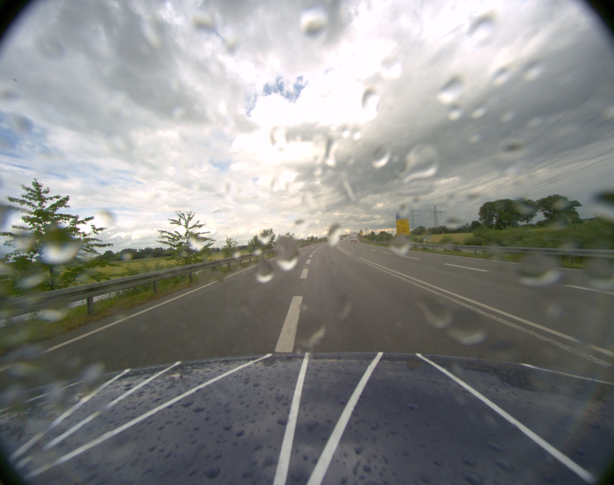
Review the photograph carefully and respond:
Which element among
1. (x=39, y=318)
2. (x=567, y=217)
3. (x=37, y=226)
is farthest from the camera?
(x=567, y=217)

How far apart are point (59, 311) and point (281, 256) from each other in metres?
19.3

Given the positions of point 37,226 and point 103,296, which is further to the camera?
point 37,226

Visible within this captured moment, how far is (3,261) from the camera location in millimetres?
8078

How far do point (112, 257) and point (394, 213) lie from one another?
35.3 meters

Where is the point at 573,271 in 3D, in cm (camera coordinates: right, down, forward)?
(1152, 115, 936)

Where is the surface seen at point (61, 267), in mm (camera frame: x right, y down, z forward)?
(-10041, 929, 8765)

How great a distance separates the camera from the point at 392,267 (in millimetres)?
12429

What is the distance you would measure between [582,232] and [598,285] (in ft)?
34.2

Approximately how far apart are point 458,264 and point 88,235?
19493 millimetres

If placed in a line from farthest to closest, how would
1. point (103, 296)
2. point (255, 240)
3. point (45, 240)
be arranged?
1. point (255, 240)
2. point (45, 240)
3. point (103, 296)

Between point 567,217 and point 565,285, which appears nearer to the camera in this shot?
point 565,285

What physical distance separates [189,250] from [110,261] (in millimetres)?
7752

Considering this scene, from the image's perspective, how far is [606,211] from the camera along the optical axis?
41.3 feet

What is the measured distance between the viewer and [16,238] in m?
8.83

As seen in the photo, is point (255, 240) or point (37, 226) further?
point (255, 240)

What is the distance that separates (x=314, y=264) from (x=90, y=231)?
39.7ft

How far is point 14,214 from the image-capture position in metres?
8.48

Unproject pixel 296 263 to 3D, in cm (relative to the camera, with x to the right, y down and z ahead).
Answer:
(-81, 137, 1550)

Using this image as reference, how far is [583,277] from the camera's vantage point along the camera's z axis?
7940 millimetres

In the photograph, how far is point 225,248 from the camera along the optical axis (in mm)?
29026

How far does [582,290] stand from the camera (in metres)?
6.26

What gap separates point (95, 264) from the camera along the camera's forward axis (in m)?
10.9
